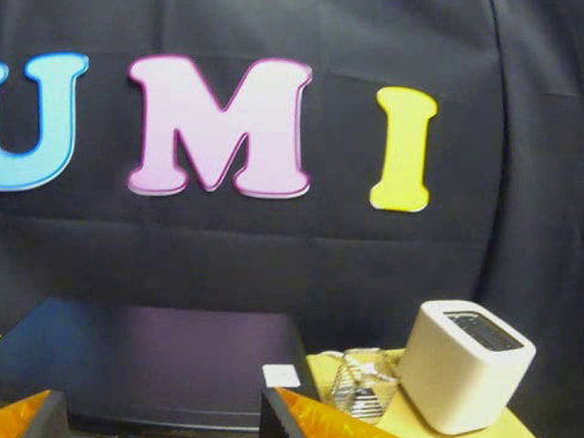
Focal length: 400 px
[request] Between the oven @ (131, 377) and the white toaster @ (464, 365), what's the distance, in mm?
[reply] About 415 millimeters
[request] Find the distance between the spot at pixel (417, 51) and the spot at pixel (316, 376). [mm]
[reply] About 841 millimeters
[request] Calculate the distance from the spot at pixel (449, 67) to the spot at pixel (171, 384). [mm]
[reply] About 998 millimeters
[request] Given 700 millimeters, is the white toaster @ (464, 365) nearer the camera than that? (Y/N)
[reply] Y
[request] Guess how far the oven @ (131, 377) is from the lens. [mm]
[reply] About 287 millimeters
[request] Depth of the spot at pixel (417, 51) minus depth of the spot at pixel (316, 376), in mm?
[reply] About 246 millimeters
[request] Looking at this photo, what's the depth of the spot at pixel (276, 242), in mm?
[reply] About 820 millimeters
